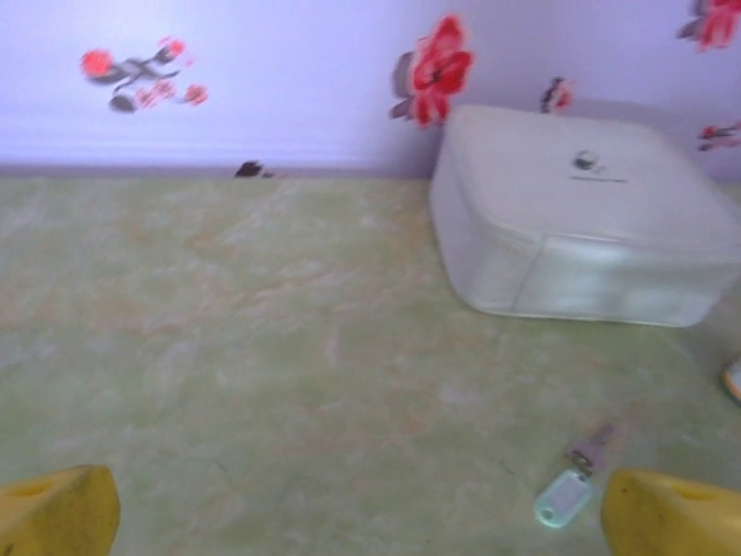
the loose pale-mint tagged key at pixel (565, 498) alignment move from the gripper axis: 13.7 centimeters right; 20.0 centimeters down
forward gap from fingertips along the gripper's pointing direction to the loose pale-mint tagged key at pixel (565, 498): 16.0 centimeters
